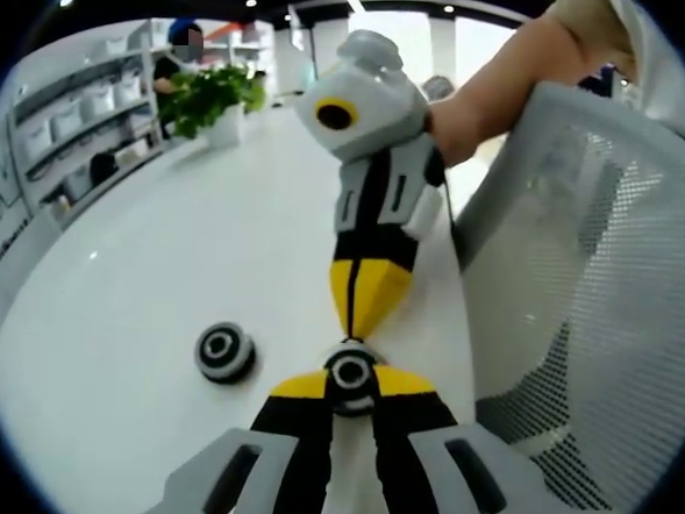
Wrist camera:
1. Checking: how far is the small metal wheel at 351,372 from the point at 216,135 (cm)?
around 80.7 cm
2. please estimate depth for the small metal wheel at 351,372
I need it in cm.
around 12.6 cm
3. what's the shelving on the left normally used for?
storing things
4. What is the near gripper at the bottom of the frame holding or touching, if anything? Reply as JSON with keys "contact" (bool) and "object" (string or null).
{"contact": true, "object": "small round black and grey part with a ringed face"}
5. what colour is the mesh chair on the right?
light grey
